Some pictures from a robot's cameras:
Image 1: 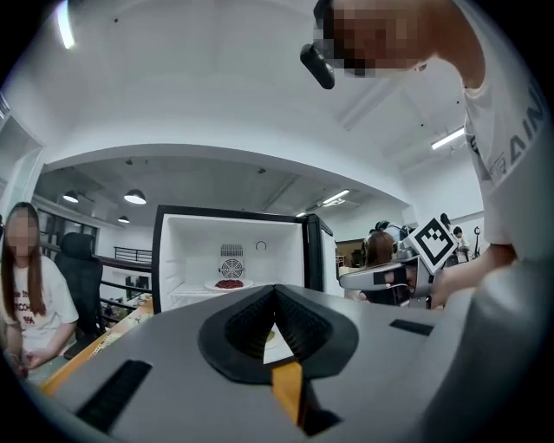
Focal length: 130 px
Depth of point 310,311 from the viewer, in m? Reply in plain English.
Close to 0.066m.
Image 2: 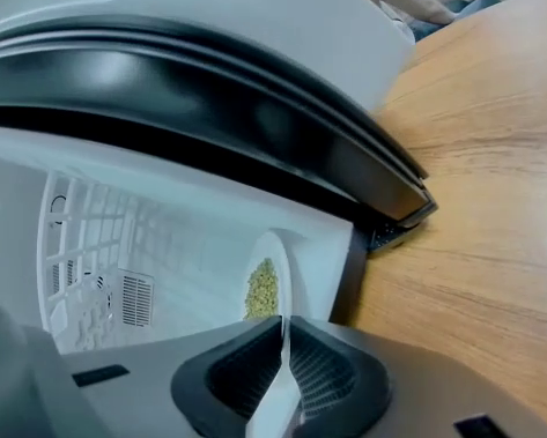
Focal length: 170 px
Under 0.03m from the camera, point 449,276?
No.
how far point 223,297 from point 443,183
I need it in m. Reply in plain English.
~0.324m
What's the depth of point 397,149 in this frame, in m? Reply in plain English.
0.068m from the camera.
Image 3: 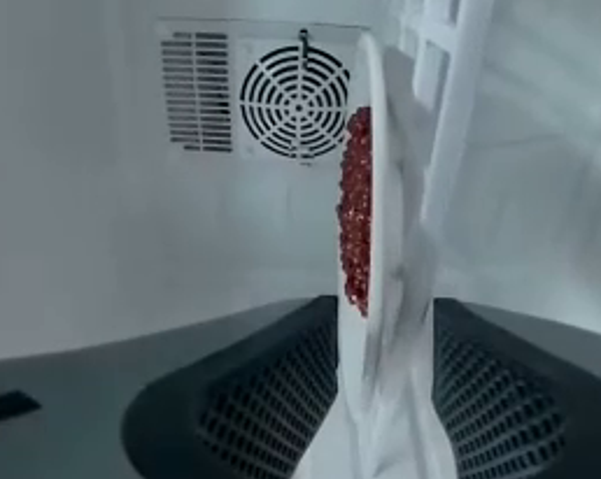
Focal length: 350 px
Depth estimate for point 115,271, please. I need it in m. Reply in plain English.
It's roughly 0.256m from the lens.
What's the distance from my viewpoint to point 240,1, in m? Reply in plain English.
The depth is 0.182m.
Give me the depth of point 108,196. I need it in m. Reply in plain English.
0.238m, roughly.
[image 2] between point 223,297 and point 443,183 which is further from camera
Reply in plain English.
Point 223,297 is the farther one.
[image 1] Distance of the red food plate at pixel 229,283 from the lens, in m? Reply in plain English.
0.379m or so.
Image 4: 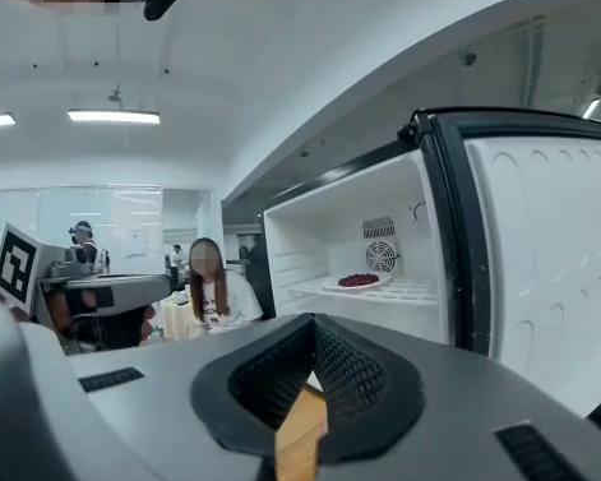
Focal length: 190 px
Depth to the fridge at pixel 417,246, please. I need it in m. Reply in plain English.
Roughly 0.384m from the viewpoint.
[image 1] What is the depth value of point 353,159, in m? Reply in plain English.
Its depth is about 2.076m.
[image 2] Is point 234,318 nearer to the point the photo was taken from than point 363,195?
No.
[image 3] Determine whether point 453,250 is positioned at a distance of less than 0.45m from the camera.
Yes.
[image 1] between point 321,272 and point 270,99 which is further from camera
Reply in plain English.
Point 270,99 is further.
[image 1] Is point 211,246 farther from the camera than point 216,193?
No.
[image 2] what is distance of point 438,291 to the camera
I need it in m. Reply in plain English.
Point 438,291 sits about 0.080m away.
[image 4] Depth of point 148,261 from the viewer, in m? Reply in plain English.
Depth: 2.800m.
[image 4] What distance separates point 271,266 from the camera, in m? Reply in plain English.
I'd say 0.462m.
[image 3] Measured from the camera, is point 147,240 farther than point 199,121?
Yes.
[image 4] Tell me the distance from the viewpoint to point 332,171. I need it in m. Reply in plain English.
The depth is 0.297m.
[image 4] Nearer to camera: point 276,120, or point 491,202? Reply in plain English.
Point 491,202 is closer to the camera.
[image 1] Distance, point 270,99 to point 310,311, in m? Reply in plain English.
Best guess: 2.459m.
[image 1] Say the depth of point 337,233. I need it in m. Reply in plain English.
It's roughly 5.419m from the lens.
